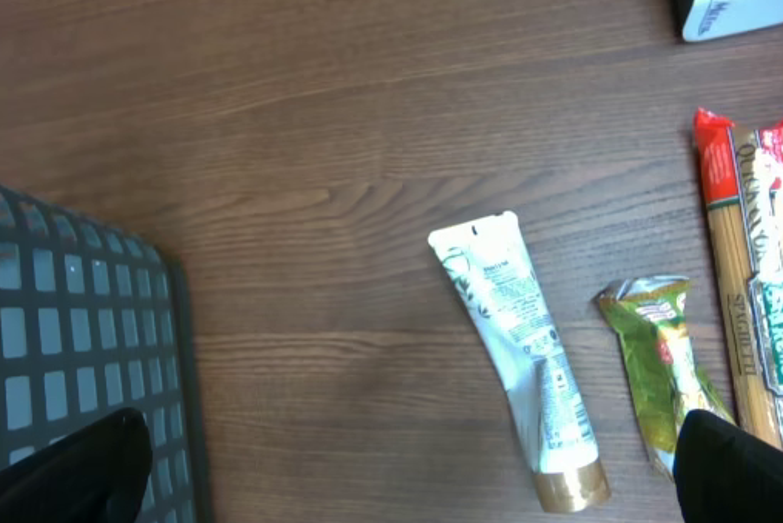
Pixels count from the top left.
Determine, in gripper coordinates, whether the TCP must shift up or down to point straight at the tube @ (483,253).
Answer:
The gripper should go down.
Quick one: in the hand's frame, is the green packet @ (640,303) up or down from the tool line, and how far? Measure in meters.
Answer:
Shift 0.095 m down.
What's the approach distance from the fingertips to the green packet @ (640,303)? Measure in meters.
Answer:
About 0.207 m along the axis.
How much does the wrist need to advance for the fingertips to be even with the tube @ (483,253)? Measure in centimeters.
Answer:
26.4 cm along the approach axis.
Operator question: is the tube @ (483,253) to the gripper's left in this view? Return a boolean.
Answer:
False
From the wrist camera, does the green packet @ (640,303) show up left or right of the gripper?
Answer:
Right for the green packet @ (640,303).
